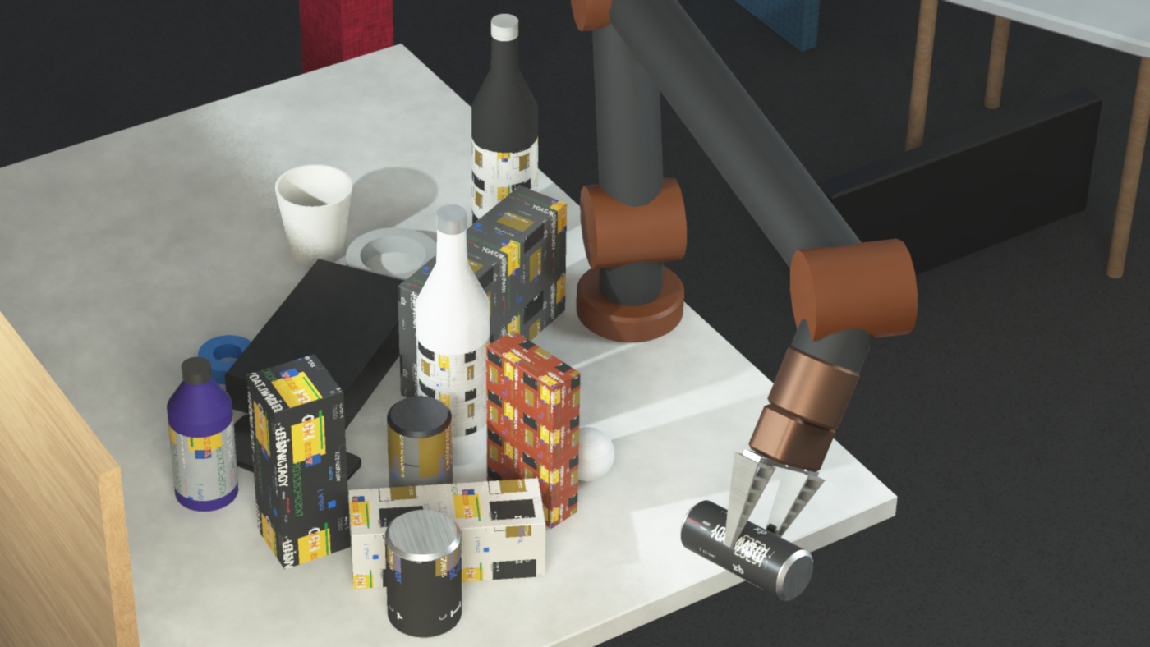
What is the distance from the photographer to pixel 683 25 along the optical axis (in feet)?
9.51

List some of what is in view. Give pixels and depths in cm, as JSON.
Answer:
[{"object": "cup", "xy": [315, 211], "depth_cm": 315.7}, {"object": "bottle", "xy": [202, 440], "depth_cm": 281.8}]

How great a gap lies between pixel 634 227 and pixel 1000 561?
4.187 ft

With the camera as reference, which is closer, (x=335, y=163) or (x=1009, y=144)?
(x=335, y=163)

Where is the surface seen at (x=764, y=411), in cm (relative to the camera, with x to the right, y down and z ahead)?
(18.3, 8.5, 268.2)

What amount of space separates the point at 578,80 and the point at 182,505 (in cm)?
236.6

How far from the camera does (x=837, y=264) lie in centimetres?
265.1

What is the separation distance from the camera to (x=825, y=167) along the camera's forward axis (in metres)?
4.91

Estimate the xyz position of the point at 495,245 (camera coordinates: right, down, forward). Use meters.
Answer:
(-0.086, -0.084, 3.003)

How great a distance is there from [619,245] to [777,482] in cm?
32.3

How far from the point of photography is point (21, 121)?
4981mm

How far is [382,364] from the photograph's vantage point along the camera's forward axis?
3.04 meters

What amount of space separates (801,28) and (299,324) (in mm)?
2313

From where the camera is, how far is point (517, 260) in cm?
301.6

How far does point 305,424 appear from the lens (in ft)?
8.89

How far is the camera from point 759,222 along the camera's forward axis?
276.1cm

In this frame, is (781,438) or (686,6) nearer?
(781,438)

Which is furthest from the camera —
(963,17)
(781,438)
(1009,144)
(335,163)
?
(963,17)
